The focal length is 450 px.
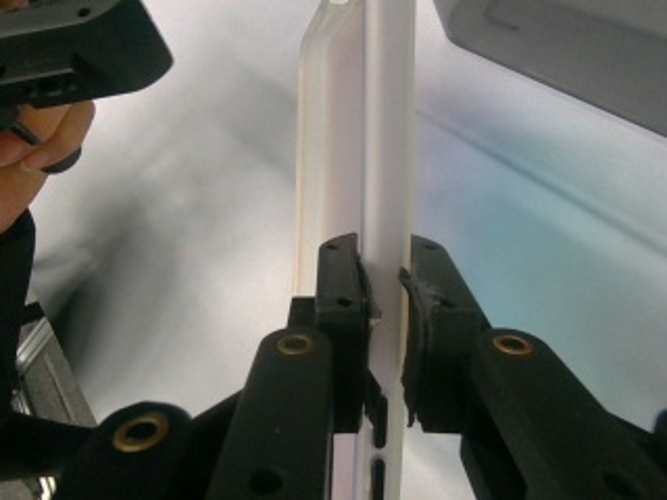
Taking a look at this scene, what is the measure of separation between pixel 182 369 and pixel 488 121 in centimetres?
21.6

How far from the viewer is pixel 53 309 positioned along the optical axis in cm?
33.8

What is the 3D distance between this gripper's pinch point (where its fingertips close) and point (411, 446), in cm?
11.6

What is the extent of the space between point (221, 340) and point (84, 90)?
0.171m

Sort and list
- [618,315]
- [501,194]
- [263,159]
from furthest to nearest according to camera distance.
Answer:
[263,159]
[501,194]
[618,315]

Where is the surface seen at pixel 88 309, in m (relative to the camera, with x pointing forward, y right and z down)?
(0.319, -0.174, 0.042)

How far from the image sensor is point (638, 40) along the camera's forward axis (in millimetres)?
197

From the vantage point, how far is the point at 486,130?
0.714 feet

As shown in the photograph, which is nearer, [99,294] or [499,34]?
[499,34]

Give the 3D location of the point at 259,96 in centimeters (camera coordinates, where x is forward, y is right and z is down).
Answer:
(29.6, -4.8, -10.0)

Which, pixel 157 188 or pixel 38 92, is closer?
pixel 38 92

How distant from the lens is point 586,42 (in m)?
0.207

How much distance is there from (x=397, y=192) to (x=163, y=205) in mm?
268

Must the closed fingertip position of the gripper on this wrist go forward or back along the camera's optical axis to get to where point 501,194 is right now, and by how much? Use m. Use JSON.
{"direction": "forward", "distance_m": 0.094}

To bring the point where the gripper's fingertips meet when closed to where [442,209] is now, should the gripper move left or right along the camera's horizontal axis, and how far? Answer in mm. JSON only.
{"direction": "right", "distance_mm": 44}

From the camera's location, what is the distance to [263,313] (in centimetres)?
24.8

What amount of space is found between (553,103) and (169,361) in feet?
0.817

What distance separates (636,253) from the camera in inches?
6.92

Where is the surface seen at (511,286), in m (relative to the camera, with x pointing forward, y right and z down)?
(0.193, 0.076, 0.016)

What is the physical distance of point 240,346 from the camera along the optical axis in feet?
0.818

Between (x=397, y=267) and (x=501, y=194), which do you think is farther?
(x=501, y=194)

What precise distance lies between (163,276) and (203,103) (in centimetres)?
12.6

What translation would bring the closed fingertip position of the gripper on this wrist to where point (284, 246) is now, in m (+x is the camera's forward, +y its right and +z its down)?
(0.141, -0.036, -0.008)

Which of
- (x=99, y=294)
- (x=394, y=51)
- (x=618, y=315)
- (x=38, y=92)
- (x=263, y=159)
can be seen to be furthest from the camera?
(x=99, y=294)

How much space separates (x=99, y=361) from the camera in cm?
30.1

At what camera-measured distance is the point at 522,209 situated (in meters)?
0.200
